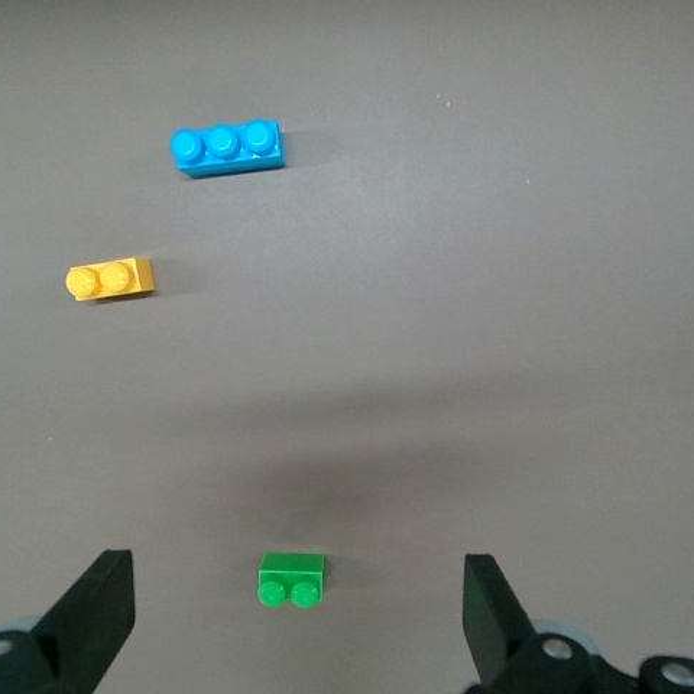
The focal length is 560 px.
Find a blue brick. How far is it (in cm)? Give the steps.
Location: (219, 151)
Edges: (173, 155), (282, 142)
Size in the image = sqrt((282 - 173)^2 + (155 - 142)^2) = 110 px
True size ≈ 9.4 cm
Distance = focal length * true size / size in the image = 560 * 9.4 / 110 = 47.9 cm
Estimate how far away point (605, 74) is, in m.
0.508
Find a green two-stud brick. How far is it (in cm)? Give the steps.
Location: (289, 577)
Edges: (259, 579), (322, 581)
Size in the image = sqrt((322 - 259)^2 + (581 - 579)^2) = 63 px
True size ≈ 6.1 cm
Distance = focal length * true size / size in the image = 560 * 6.1 / 63 = 54.2 cm
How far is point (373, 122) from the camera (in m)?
0.520
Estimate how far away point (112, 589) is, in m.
0.136
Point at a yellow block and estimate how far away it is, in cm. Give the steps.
Location: (127, 275)
Edges: (67, 286), (150, 272)
Size in the image = sqrt((150 - 67)^2 + (286 - 272)^2) = 84 px
True size ≈ 7.3 cm
Distance = focal length * true size / size in the image = 560 * 7.3 / 84 = 48.7 cm
